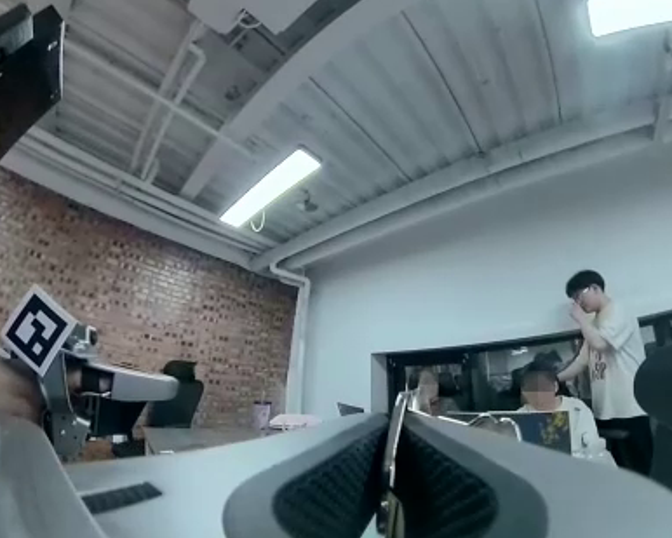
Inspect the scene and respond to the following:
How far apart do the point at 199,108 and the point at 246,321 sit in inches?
82.30

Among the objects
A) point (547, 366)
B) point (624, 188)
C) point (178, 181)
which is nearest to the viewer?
point (547, 366)

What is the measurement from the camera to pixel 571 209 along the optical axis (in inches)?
57.38

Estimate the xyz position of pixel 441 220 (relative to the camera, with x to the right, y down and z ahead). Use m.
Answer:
(0.986, -0.474, 2.327)

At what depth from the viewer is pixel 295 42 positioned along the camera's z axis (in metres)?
1.308

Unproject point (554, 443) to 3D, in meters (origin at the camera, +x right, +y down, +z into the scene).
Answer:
(0.496, 0.428, 0.413)

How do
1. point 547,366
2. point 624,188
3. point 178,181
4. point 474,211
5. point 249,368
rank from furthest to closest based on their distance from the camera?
1. point 249,368
2. point 178,181
3. point 474,211
4. point 624,188
5. point 547,366

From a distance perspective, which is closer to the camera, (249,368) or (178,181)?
(178,181)

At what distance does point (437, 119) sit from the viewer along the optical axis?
65.57 inches

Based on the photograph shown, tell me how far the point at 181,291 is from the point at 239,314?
64.8cm

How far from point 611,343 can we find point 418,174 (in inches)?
77.50

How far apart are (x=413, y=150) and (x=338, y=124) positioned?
0.634 metres

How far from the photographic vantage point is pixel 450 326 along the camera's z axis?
6.428 feet

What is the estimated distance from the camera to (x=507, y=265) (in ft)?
5.740

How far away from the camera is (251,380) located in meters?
2.754

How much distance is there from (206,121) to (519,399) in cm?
281.4

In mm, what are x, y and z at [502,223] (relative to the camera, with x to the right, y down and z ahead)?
(1359, -390, 1868)

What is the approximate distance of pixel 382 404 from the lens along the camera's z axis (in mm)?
2269

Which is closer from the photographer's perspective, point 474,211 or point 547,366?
point 547,366

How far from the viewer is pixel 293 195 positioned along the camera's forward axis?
264.6 cm

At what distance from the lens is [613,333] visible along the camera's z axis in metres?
0.852

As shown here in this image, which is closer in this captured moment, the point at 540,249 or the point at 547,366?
the point at 547,366

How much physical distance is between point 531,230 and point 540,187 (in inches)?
16.33
